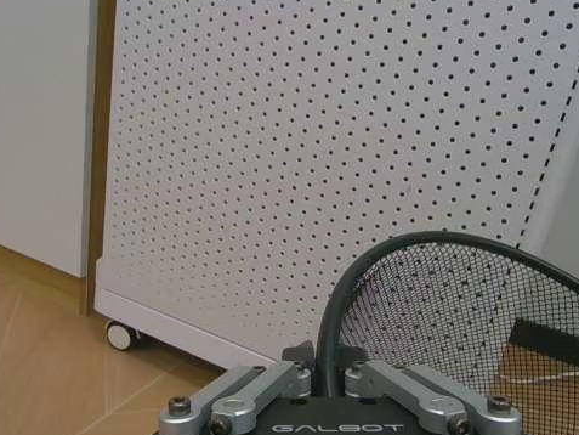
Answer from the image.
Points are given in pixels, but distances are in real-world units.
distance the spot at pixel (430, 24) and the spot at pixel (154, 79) 334 mm.
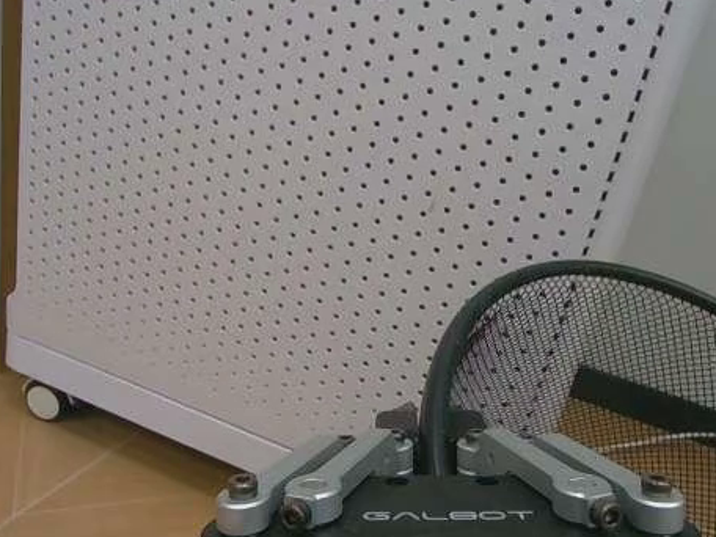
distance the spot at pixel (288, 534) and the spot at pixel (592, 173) 354 mm.
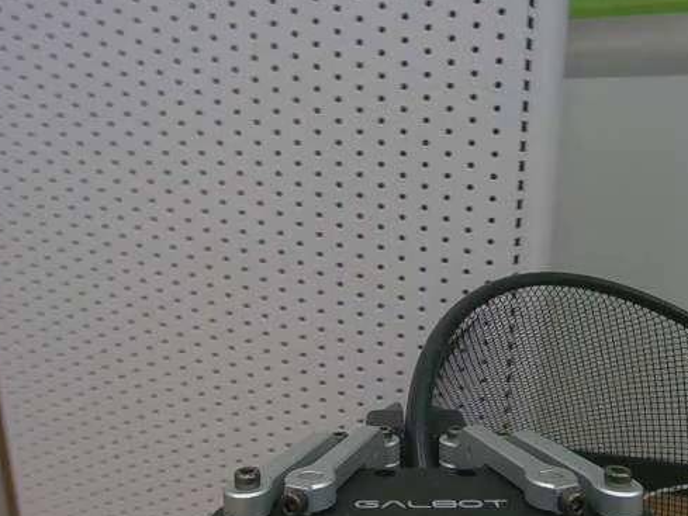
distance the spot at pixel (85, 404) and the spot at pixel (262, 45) 375 mm.
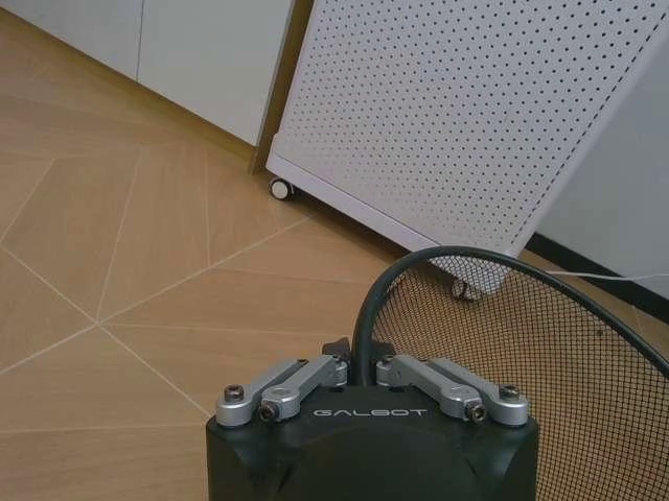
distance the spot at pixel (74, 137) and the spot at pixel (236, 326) 636 mm.
